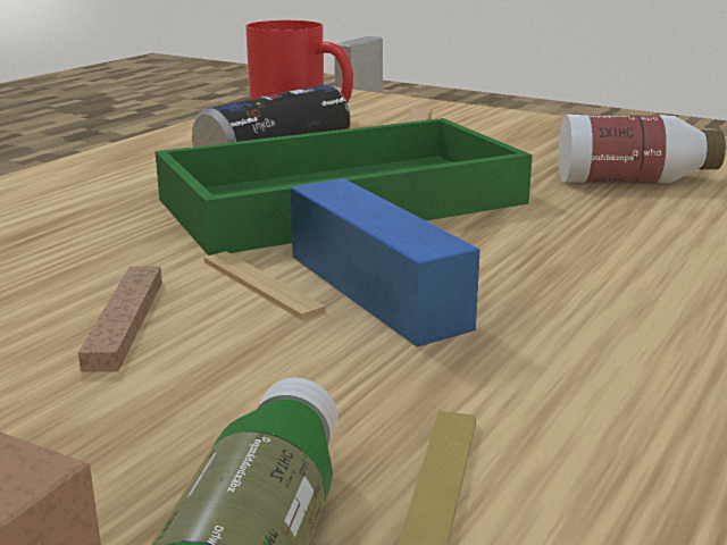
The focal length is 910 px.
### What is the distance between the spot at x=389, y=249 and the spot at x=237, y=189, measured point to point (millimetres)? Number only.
239

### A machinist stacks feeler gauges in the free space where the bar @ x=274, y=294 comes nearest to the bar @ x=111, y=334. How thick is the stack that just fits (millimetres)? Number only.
34

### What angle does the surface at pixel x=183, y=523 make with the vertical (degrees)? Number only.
68

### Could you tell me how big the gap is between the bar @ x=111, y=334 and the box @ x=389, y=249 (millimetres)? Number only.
81

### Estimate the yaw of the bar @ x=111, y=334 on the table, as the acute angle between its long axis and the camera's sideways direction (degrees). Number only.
90

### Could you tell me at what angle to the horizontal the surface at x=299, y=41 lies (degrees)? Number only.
90

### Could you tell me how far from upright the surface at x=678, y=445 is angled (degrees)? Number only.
90

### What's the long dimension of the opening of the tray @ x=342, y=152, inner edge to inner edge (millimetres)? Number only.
221

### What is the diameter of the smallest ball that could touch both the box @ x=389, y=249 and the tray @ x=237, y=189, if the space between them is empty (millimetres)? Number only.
21

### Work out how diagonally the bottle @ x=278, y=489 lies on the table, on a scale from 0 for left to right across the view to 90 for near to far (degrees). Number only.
79

